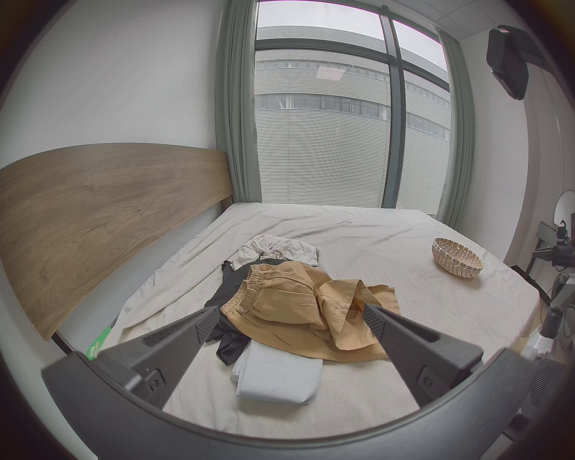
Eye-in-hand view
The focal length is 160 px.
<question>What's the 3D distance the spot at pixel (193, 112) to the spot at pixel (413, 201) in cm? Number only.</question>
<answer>215.0</answer>
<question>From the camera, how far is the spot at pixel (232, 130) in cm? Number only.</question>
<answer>112.5</answer>
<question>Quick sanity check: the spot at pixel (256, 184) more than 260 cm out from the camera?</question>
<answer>no</answer>
